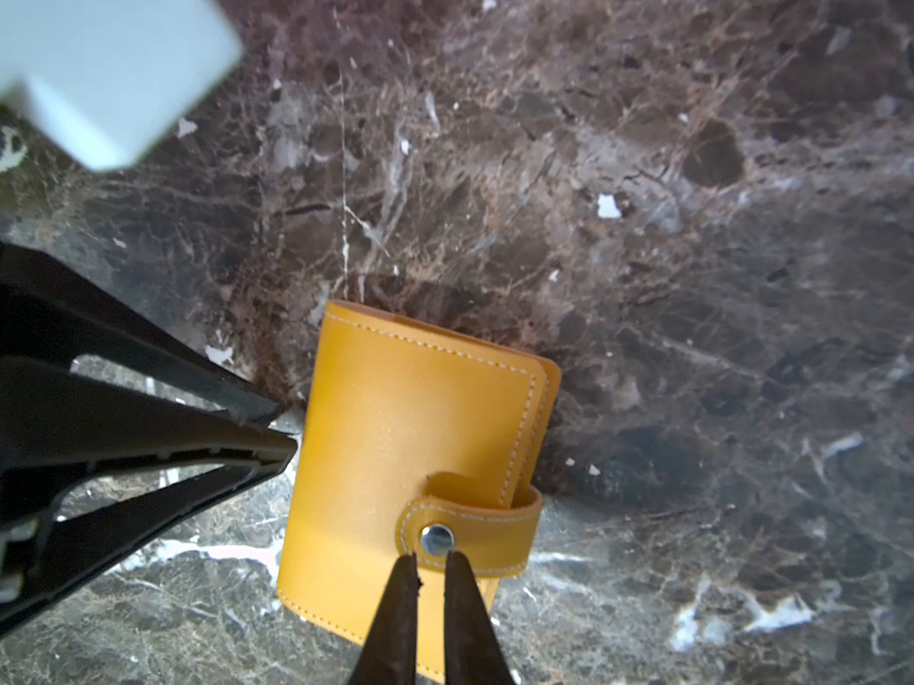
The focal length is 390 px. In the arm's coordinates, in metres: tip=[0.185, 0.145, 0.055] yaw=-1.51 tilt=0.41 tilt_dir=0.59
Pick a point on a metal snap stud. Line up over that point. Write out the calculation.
Metal snap stud: at (437, 538)
Spot straight below the gripper: (452, 488)
Error right in the picture: about 0.001 m
Error up in the picture: about 0.001 m
Picture right, in the arm's axes = (cos(yaw), sin(yaw)) = (cos(-1.51), sin(-1.51)) = (0.061, -0.998)
Picture up, in the arm's axes = (-sin(yaw), cos(yaw)) = (0.998, 0.061)
Move = error right * picture right + error up * picture up = 0.001 * (0.061, -0.998) + 0.001 * (0.998, 0.061) = (0.001, -0.001) m
Target = tip + move = (0.185, 0.145) + (0.001, -0.001) = (0.186, 0.144) m
Distance to move = sqrt(0.001^2 + (-0.001)^2) = 0.001 m
Lined up to begin with (within 0.02 m)? 0.001 < 0.02, so yes
